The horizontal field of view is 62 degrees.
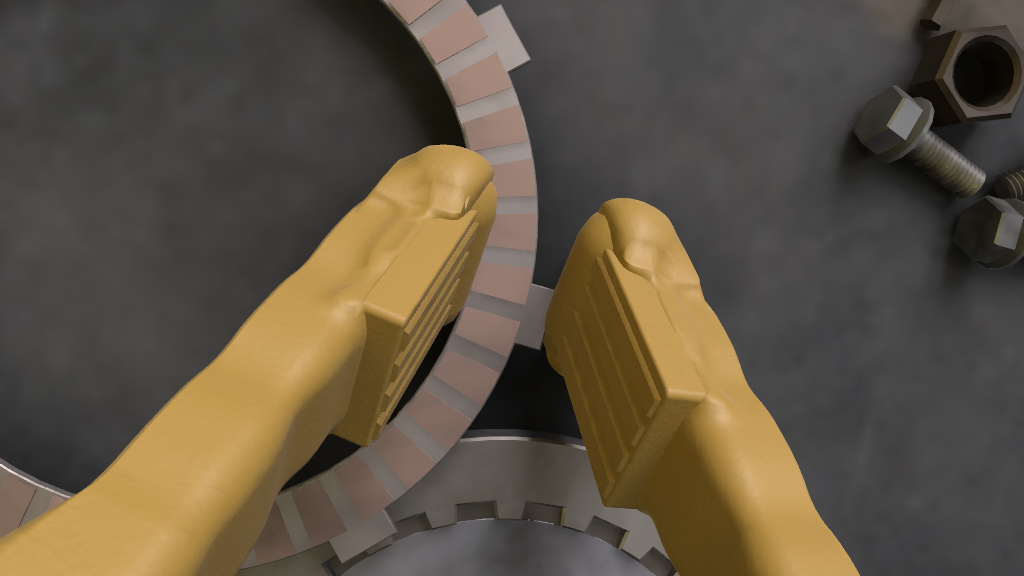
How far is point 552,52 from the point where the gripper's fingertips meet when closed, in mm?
35

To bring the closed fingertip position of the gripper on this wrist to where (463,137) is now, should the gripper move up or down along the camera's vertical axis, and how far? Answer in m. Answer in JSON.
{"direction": "up", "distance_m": 0.018}

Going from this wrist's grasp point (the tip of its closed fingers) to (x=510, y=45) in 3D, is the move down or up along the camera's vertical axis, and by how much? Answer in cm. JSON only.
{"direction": "up", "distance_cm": 3.2}

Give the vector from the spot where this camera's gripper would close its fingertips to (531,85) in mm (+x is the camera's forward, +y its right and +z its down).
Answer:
(8, 2, -29)

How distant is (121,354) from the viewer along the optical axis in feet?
0.46

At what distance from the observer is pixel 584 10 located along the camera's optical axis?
14.4cm

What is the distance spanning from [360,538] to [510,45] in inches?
3.20

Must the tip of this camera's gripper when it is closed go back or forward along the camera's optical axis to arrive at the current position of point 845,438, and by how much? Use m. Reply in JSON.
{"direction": "forward", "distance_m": 0.020}

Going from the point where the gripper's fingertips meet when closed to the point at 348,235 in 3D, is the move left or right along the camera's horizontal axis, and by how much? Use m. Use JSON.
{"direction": "left", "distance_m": 0.022}

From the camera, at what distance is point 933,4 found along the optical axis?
0.15 meters

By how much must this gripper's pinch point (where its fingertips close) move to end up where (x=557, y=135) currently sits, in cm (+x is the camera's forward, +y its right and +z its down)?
(0.9, 0.6, -2.0)

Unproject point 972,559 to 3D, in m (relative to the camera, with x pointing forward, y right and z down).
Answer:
(0.161, 0.087, 0.051)

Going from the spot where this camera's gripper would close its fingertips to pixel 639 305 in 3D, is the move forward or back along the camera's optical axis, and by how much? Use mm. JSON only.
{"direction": "back", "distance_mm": 23}

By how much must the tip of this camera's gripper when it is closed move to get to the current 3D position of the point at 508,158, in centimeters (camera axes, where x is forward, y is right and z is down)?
(-0.1, -0.2, -1.5)

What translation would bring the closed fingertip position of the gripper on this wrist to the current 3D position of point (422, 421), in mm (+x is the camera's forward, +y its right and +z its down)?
(-2, -16, 27)

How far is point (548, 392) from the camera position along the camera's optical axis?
0.487 ft

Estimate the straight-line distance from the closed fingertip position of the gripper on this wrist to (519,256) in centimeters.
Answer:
0.1

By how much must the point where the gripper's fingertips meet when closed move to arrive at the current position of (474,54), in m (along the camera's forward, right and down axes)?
(-0.002, -0.007, -0.031)
